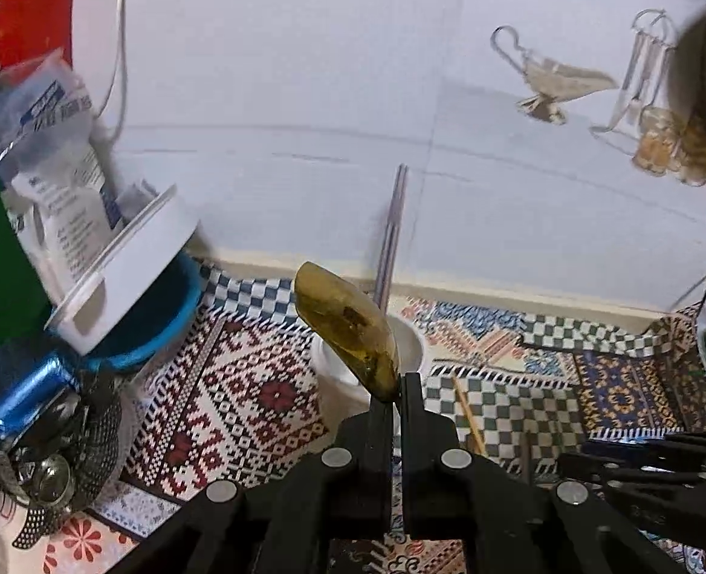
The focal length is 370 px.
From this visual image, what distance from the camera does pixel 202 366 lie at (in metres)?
0.360

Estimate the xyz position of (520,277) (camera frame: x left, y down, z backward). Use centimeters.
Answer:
(-20.0, -1.2, -41.4)

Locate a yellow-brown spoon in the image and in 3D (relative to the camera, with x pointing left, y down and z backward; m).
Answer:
(350,331), at (0.001, 0.012, -0.100)

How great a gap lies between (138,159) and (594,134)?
1.631 ft

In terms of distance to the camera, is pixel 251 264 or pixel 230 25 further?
pixel 251 264

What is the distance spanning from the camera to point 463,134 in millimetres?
318

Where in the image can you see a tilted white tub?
(138,277)

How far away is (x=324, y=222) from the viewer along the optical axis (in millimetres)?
399

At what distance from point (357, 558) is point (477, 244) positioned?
0.335 m

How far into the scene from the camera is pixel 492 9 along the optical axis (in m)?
0.235

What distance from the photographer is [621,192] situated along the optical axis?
1.055ft

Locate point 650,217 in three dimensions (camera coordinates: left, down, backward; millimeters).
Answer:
(-349, -86, -332)

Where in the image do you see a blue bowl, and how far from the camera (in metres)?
[156, 325], 0.329 metres

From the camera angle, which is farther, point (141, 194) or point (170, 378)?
point (170, 378)

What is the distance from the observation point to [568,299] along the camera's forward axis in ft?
1.391

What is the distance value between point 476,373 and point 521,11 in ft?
1.191

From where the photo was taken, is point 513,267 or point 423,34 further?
point 513,267

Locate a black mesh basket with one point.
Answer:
(45, 446)

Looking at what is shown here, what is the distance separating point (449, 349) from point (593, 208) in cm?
23.1

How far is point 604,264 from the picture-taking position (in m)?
0.385

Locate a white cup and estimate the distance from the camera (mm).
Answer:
[416, 352], 290 mm

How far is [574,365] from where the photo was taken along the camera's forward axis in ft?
1.290

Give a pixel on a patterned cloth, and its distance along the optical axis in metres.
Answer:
[253, 404], 0.334 metres
